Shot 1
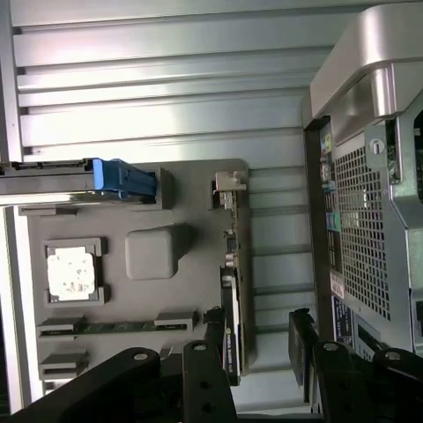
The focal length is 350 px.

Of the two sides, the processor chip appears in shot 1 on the left.
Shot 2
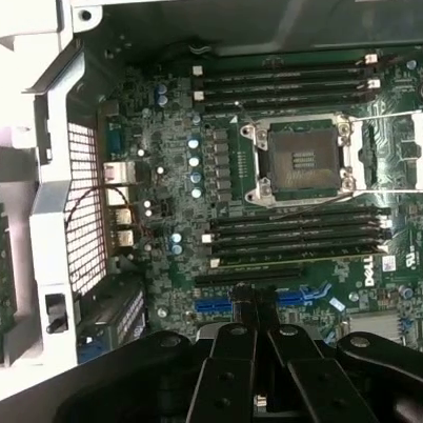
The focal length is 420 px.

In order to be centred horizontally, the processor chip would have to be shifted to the left.
